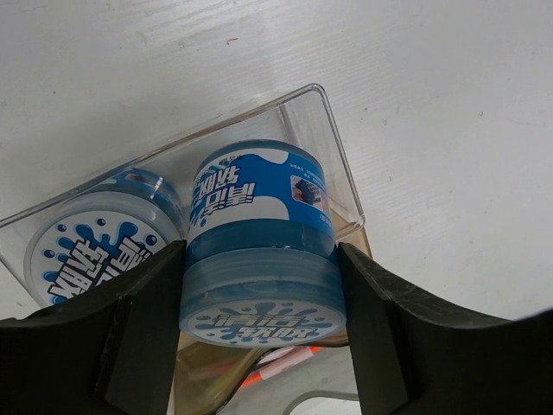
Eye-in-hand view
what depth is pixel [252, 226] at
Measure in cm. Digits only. 11.7
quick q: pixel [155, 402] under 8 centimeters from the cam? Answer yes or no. no
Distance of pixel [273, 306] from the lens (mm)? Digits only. 109
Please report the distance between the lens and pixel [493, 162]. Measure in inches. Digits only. 11.2
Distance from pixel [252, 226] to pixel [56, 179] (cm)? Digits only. 14.6
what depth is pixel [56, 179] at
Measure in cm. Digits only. 19.5
